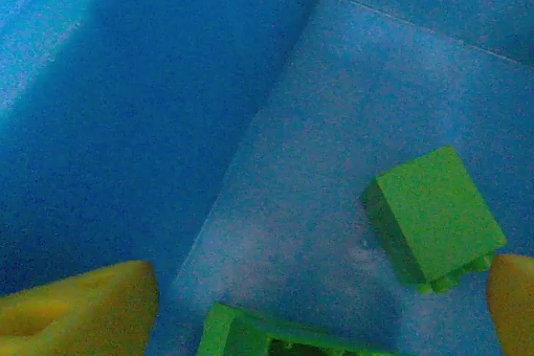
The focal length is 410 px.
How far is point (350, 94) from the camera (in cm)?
19.1
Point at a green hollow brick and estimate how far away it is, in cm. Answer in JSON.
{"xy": [439, 230], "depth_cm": 14.1}
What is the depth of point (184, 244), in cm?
15.7
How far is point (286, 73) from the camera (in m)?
0.194
